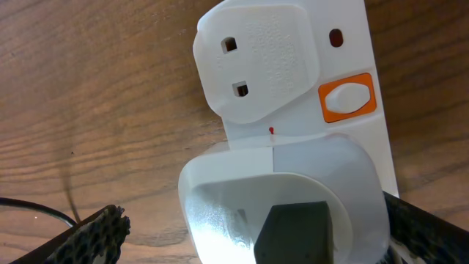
Operator: What width must the gripper clear to close on the orange switch?
Robot: I'd put it at 2.1 centimetres.
Operator: Figure out whether the black adapter or the orange switch is nearer the camera.
Robot: That would be the black adapter.
Operator: What is the distance between the camera and the white strip?
Robot: That's 9.0 centimetres.
